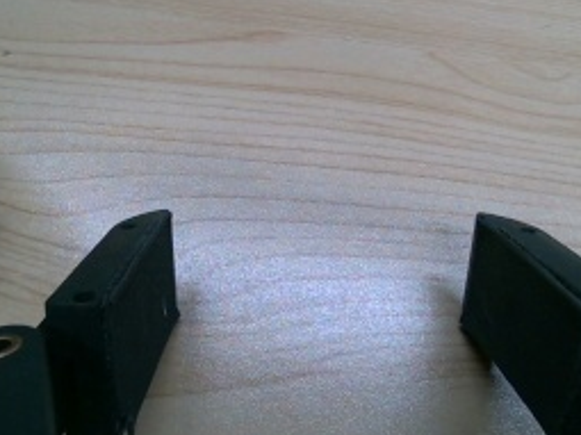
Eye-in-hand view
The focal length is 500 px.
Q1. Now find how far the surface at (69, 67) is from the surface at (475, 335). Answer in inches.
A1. 5.1

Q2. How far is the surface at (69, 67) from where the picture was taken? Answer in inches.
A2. 5.6

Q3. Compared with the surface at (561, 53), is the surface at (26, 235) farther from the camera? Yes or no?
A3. No.

